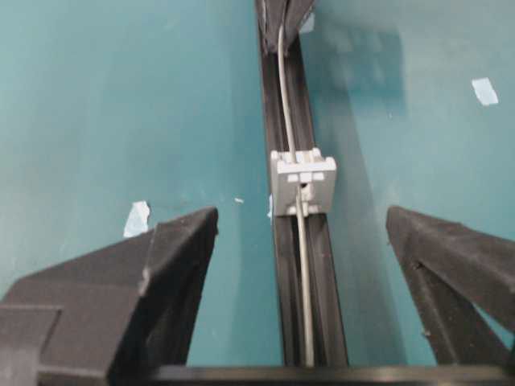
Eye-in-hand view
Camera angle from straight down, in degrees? 35
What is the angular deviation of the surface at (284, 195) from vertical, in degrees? 2
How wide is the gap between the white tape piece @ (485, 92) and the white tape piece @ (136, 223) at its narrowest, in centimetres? 17.6
